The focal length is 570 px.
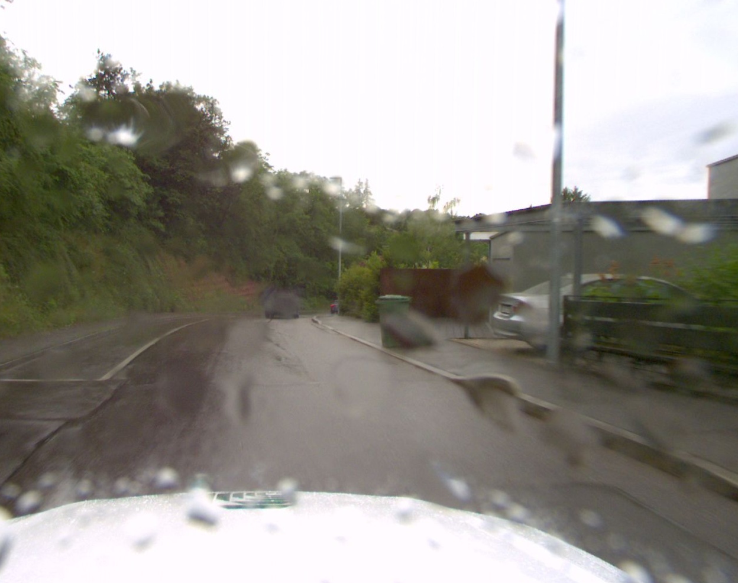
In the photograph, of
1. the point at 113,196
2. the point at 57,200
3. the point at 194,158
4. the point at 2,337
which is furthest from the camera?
the point at 194,158

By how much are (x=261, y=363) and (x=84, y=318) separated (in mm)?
12351

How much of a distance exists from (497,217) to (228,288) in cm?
4277

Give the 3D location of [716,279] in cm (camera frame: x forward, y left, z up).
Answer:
(799, -395, 16)

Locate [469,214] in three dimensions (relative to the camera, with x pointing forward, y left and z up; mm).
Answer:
(12759, -1931, 1594)

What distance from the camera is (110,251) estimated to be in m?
25.7

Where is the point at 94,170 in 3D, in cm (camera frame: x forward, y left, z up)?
(2572, 1344, 586)

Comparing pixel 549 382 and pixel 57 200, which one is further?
pixel 57 200

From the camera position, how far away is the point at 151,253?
34447mm

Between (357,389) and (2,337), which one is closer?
(357,389)

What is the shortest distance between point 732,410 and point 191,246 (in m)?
42.2

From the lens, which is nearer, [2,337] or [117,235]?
[2,337]

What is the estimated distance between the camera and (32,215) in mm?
16695

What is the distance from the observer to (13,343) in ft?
35.3

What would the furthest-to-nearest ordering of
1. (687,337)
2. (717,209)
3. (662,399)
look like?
(717,209) → (687,337) → (662,399)

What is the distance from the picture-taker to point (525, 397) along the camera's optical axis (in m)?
6.94

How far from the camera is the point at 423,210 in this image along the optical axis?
215ft

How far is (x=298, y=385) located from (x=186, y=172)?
32976 mm

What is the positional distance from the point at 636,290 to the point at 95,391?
24.3 feet

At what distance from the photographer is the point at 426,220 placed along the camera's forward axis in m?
64.4

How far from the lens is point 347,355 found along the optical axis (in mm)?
11417

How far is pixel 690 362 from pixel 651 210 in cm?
308

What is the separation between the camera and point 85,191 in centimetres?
2197
